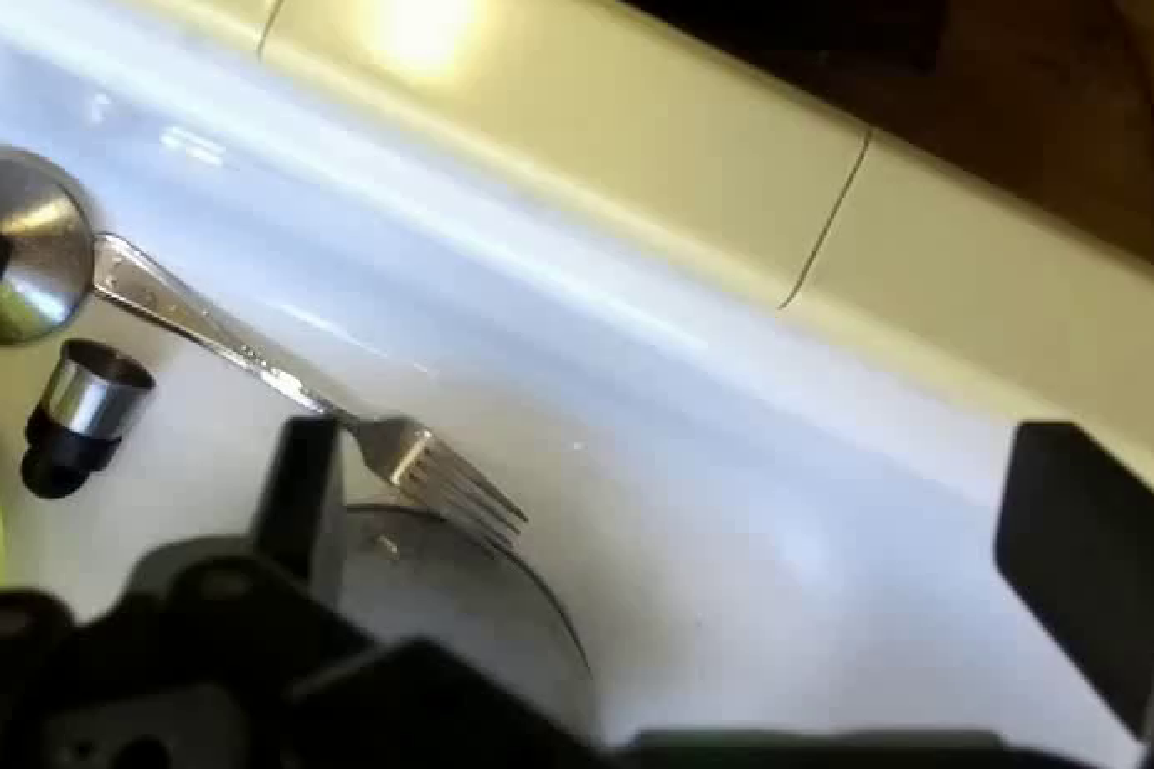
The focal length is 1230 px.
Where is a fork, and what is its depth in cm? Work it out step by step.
Pixel: (407, 454)
Opposite edges: (95, 250), (519, 528)
Size in the image = sqrt((519 - 95)**2 + (528 - 250)**2) = 507 px
True size ~ 20.7 cm
Depth = focal length * true size / size in the image = 1230 * 20.7 / 507 = 50.2 cm
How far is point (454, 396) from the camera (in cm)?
50.4
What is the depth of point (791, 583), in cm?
51.6
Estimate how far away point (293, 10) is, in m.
0.317
